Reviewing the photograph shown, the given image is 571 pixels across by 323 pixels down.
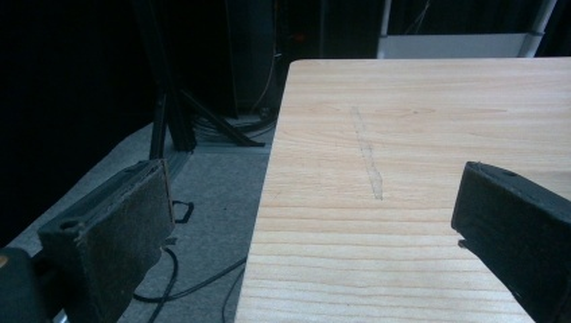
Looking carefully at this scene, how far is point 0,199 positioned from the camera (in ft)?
2.874
